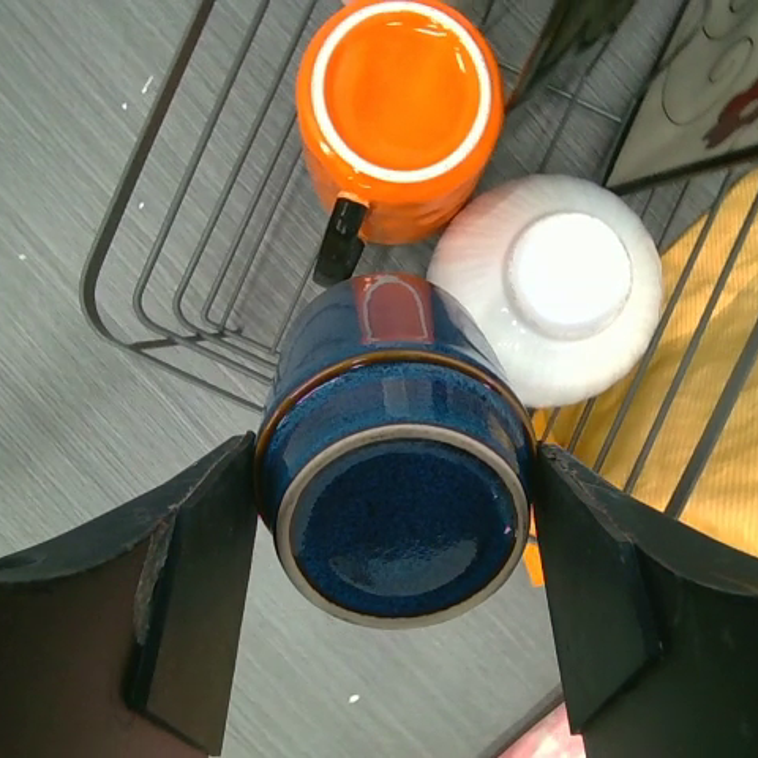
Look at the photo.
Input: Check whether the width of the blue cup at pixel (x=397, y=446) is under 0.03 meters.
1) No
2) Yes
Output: 1
